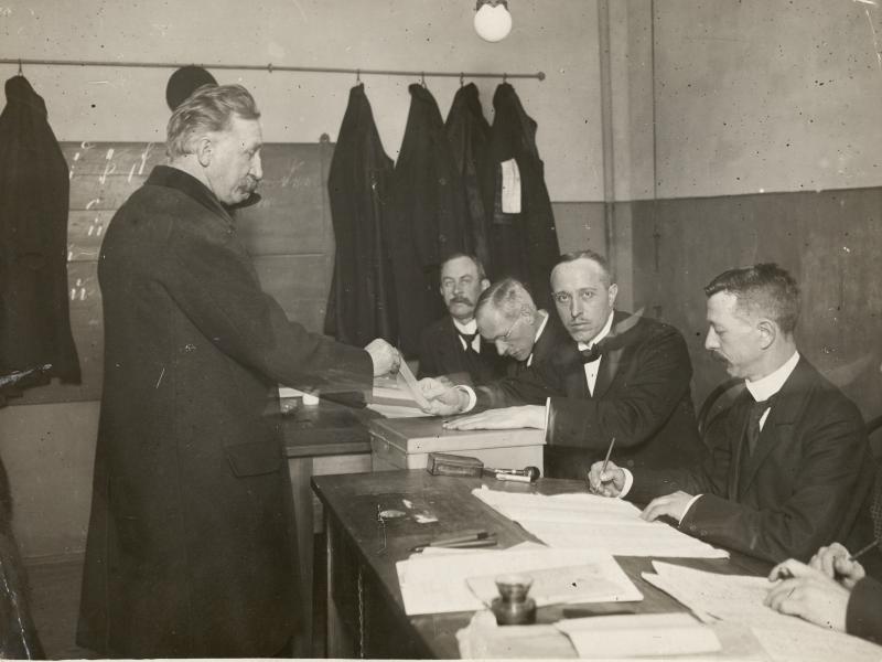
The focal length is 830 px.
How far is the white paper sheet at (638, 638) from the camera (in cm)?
119.5
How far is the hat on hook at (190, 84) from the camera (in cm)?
433.6
